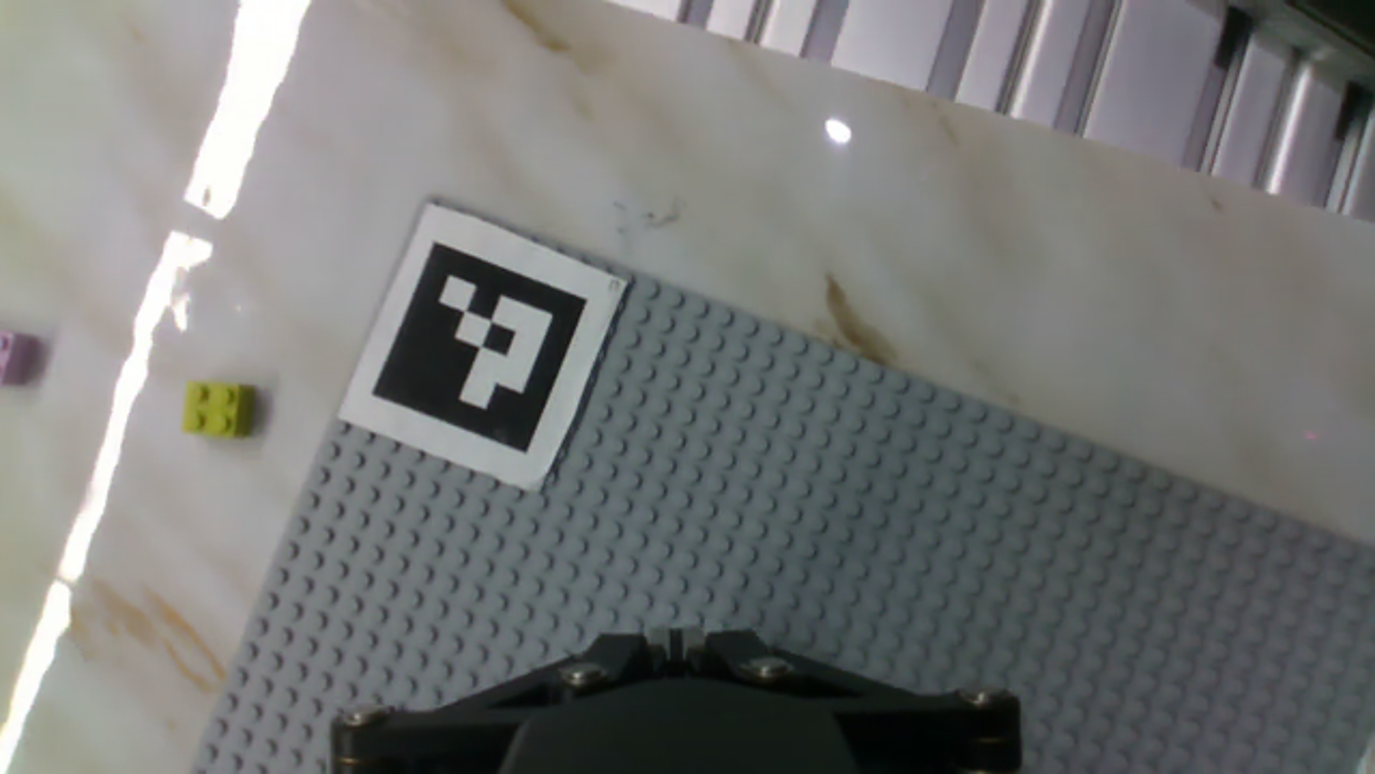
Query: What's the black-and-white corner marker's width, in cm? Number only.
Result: 6.6
